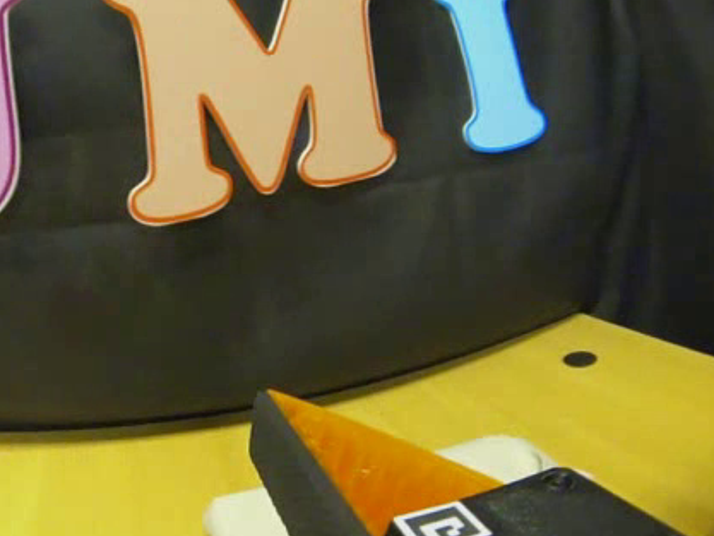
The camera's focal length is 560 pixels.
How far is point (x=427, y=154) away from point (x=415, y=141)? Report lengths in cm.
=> around 2.6 cm
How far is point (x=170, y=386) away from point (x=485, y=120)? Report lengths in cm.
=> around 54.2 cm
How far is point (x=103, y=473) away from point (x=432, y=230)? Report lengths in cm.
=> around 50.2 cm
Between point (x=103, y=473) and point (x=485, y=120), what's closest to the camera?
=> point (x=103, y=473)
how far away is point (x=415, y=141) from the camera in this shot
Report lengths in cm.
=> around 65.4 cm
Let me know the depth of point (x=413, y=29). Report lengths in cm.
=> around 61.3 cm
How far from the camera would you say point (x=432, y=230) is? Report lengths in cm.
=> around 69.9 cm
